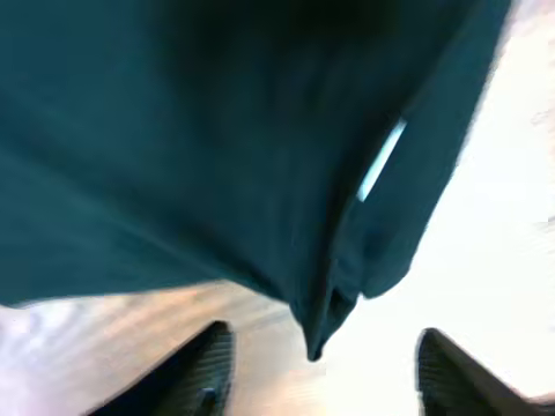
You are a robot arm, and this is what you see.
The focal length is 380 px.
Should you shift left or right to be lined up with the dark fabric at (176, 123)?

left

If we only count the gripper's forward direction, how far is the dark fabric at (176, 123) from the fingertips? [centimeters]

8.3 centimeters

